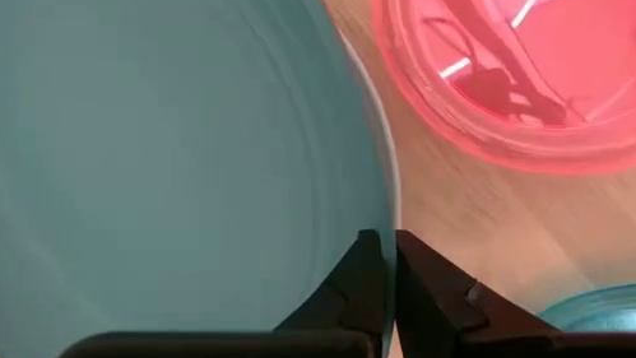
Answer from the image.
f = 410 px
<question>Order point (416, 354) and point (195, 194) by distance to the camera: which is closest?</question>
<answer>point (416, 354)</answer>
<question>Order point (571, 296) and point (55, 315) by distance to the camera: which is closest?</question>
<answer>point (55, 315)</answer>
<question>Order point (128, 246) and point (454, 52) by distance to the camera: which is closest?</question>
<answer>point (128, 246)</answer>
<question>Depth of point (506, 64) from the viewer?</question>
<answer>6.7 inches</answer>
